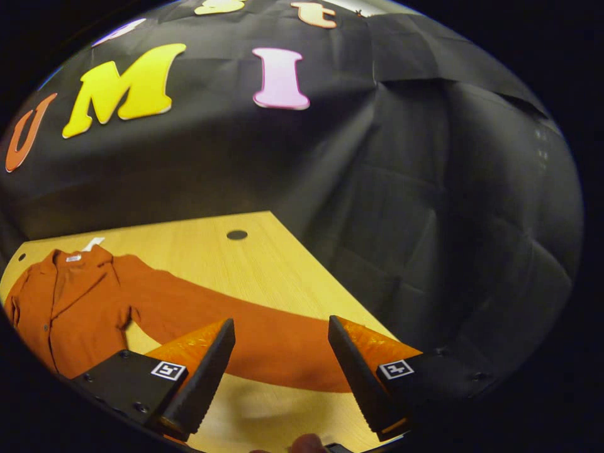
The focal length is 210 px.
* **true distance point [211, 197] to point [444, 293] (cm):** 83.4
* **true distance point [169, 284] to point [353, 224] (cm):** 69.6
* **true distance point [138, 345] to point [438, 221] (cm):** 81.6
* **estimated depth of point [438, 221] (cm):** 56.4
